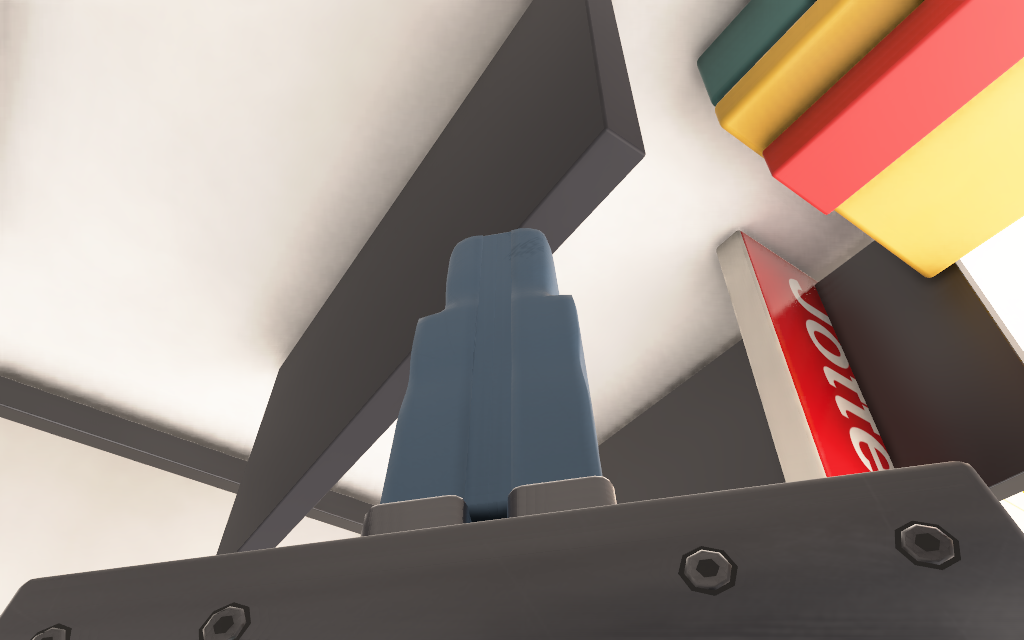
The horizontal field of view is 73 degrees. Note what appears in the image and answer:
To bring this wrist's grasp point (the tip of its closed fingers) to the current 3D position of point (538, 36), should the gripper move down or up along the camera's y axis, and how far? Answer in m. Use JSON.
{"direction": "up", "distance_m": 0.120}

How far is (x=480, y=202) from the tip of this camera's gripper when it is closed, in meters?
0.132

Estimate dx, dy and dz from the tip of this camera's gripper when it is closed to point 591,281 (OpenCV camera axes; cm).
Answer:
(5.7, -2.1, 34.4)

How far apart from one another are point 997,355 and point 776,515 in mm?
368

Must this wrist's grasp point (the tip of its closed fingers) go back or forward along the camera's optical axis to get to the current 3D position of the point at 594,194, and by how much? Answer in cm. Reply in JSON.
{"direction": "forward", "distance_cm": 6.6}

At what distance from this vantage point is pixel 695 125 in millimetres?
410

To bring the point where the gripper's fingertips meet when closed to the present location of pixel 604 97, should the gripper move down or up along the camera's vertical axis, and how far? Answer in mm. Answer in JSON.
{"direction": "up", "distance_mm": 62}

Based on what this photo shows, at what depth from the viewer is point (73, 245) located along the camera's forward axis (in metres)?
0.482

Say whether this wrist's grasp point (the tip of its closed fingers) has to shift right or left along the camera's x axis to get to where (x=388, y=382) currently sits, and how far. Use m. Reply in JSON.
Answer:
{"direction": "left", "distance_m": 0.050}

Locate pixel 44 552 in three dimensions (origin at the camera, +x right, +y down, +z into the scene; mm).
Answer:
(-440, 219, 658)

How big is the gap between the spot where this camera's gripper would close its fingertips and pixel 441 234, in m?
0.161

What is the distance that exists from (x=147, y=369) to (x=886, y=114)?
1.804 ft

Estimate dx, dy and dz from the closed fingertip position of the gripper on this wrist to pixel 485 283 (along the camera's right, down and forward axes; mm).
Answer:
(-4, 0, -25)

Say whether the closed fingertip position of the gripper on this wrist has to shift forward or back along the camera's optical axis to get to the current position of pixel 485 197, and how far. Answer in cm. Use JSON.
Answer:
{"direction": "forward", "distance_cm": 12.2}

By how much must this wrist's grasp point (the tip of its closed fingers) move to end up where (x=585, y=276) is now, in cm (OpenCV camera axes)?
(5.2, -2.4, 34.1)

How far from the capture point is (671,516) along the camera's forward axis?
0.211 feet

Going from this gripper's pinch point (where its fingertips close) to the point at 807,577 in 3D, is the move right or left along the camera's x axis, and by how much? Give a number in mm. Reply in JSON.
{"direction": "right", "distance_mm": 25}

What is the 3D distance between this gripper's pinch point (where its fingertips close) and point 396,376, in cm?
14.0

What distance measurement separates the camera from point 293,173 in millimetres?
438
